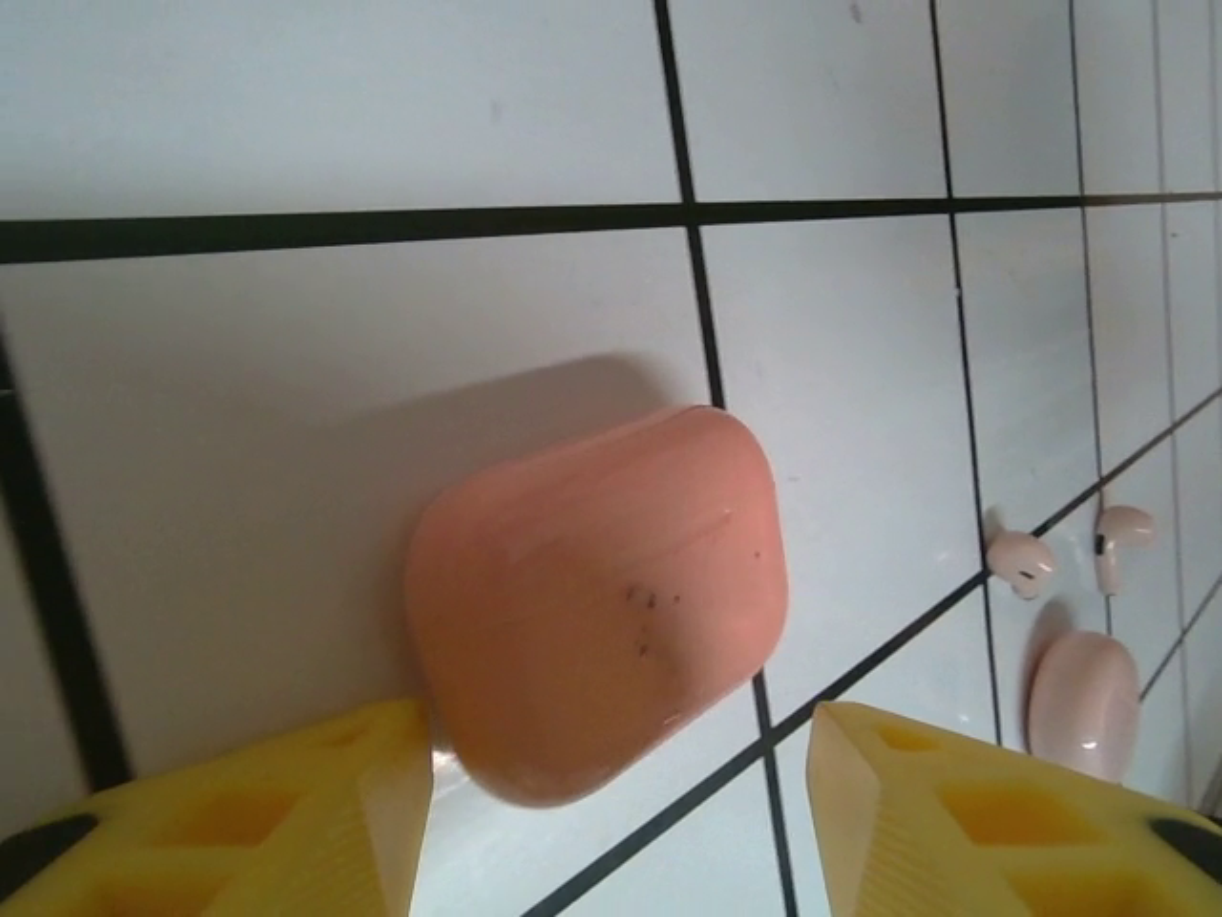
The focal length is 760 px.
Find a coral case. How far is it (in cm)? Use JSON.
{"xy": [596, 602], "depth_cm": 9.2}
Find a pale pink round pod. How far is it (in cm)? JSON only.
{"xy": [1081, 702], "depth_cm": 22.0}
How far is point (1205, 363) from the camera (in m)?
0.38
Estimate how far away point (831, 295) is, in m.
0.16
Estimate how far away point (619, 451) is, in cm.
9.9
